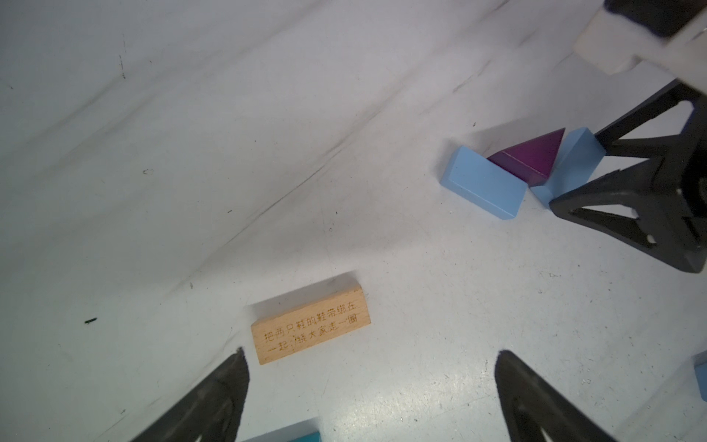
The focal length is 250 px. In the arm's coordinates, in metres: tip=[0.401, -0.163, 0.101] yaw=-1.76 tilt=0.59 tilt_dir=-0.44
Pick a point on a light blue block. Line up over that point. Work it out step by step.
Light blue block: pixel (475, 178)
Going straight down, the gripper lands at: (343, 313)
Offset right in the image ~ 0.095 m
Offset up in the image ~ 0.086 m
Image right, in the arm's axes = (cos(yaw), sin(yaw)) = (cos(-1.76), sin(-1.76)) = (-0.188, -0.982)
Image up, in the arm's axes = (-sin(yaw), cos(yaw)) = (0.982, -0.188)
Move = offset right * image right + offset up * image up = 0.095 * (-0.188, -0.982) + 0.086 * (0.982, -0.188) = (0.067, -0.109) m
Target = tip + move = (0.401, -0.163) + (0.067, -0.109) = (0.468, -0.272) m
Distance to move = sqrt(0.067**2 + (-0.109)**2) = 0.128 m
Lined up already (within 0.02 m)? 0.128 >= 0.02, so no
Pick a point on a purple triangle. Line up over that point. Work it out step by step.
Purple triangle: pixel (526, 158)
Going straight down, the gripper lands at: (343, 313)
Offset right in the image ~ 0.127 m
Offset up in the image ~ 0.098 m
Image right, in the arm's axes = (cos(yaw), sin(yaw)) = (cos(-1.76), sin(-1.76)) = (-0.188, -0.982)
Image up, in the arm's axes = (-sin(yaw), cos(yaw)) = (0.982, -0.188)
Move = offset right * image right + offset up * image up = 0.127 * (-0.188, -0.982) + 0.098 * (0.982, -0.188) = (0.072, -0.143) m
Target = tip + move = (0.401, -0.163) + (0.072, -0.143) = (0.473, -0.306) m
Distance to move = sqrt(0.072**2 + (-0.143)**2) = 0.160 m
Lined up already (within 0.02 m)? 0.160 >= 0.02, so no
